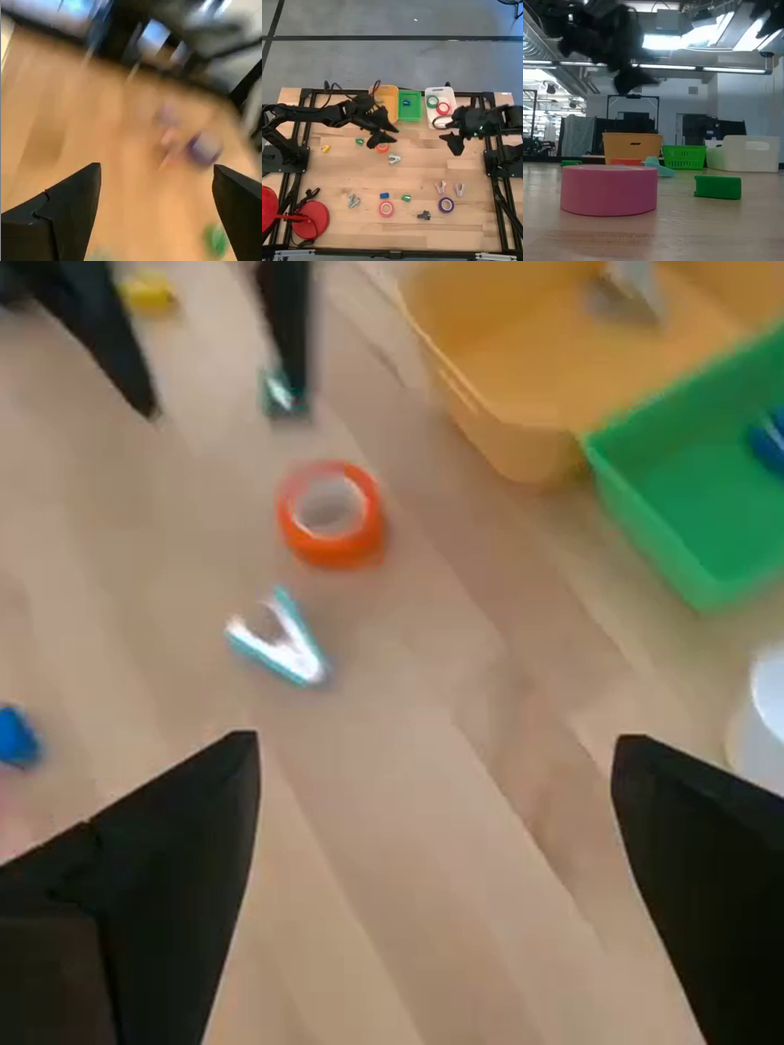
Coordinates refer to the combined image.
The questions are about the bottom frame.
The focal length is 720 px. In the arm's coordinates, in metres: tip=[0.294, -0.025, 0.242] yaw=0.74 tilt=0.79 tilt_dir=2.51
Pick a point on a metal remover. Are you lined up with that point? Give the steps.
Metal remover: at (279, 643)
Spot straight below the gripper: (502, 896)
Error right in the picture: about -0.120 m
Error up in the picture: about 0.140 m
Picture right, in the arm's axes = (cos(yaw), sin(yaw)) = (cos(0.74), sin(0.74)) = (0.738, 0.674)
Picture up, in the arm's axes = (-sin(yaw), cos(yaw)) = (-0.674, 0.738)
Move = error right * picture right + error up * picture up = -0.120 * (0.738, 0.674) + 0.140 * (-0.674, 0.738) = (-0.183, 0.022) m
Target = tip + move = (0.294, -0.025) + (-0.183, 0.022) = (0.111, -0.003) m
Length of the move = sqrt((-0.183)^2 + 0.022^2) = 0.184 m
Lined up (within 0.02 m)? 0.184 >= 0.02, so no
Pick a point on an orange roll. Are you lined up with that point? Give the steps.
Orange roll: at (331, 510)
Spot straight below the gripper: (502, 896)
Error right in the picture: about -0.090 m
Error up in the picture: about 0.225 m
Picture right, in the arm's axes = (cos(yaw), sin(yaw)) = (cos(0.74), sin(0.74)) = (0.738, 0.674)
Picture up, in the arm's axes = (-sin(yaw), cos(yaw)) = (-0.674, 0.738)
Move = error right * picture right + error up * picture up = -0.090 * (0.738, 0.674) + 0.225 * (-0.674, 0.738) = (-0.218, 0.105) m
Target = tip + move = (0.294, -0.025) + (-0.218, 0.105) = (0.076, 0.080) m
Length of the move = sqrt((-0.218)^2 + 0.105^2) = 0.242 m
Lined up (within 0.02 m)? 0.242 >= 0.02, so no
